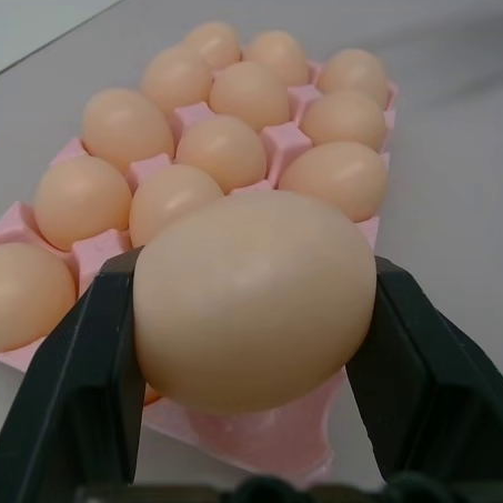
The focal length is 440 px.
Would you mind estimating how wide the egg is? 1.6in
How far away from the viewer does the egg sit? 2.7in
